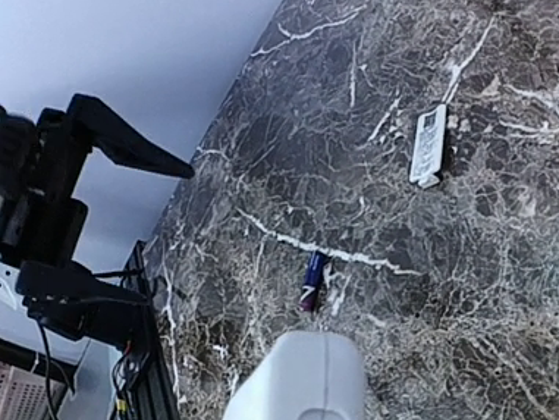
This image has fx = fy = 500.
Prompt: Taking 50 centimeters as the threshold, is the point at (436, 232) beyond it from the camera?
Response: no

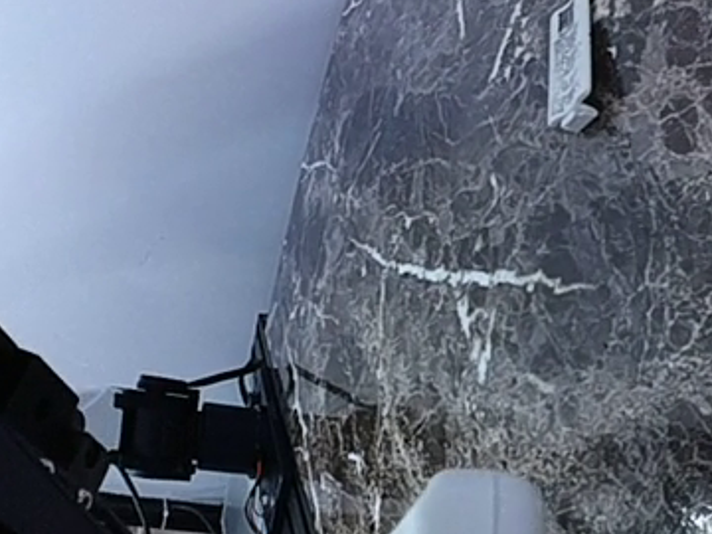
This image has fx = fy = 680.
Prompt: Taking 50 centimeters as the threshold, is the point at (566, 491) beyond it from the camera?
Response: no

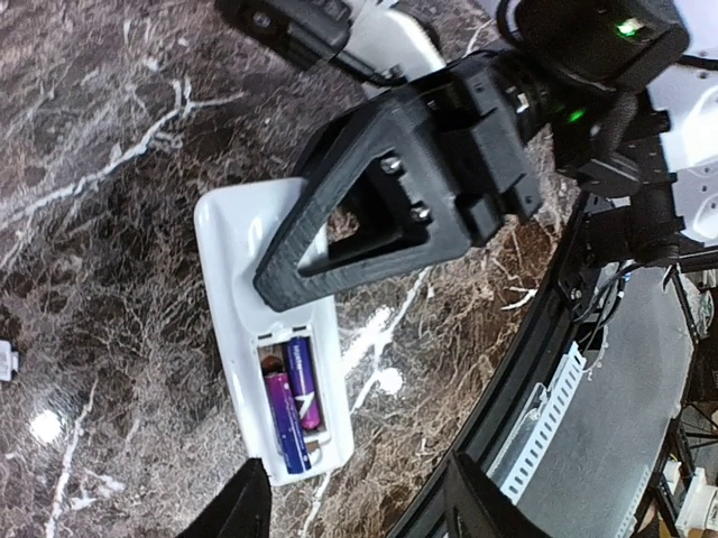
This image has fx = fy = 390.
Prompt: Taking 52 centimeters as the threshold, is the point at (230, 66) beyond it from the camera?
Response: no

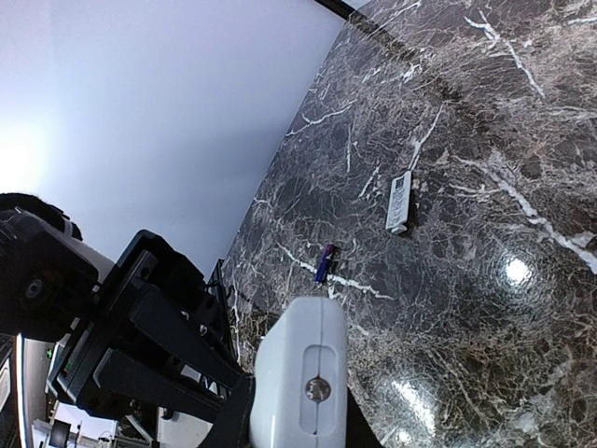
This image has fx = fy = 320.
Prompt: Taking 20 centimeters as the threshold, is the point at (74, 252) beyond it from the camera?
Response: no

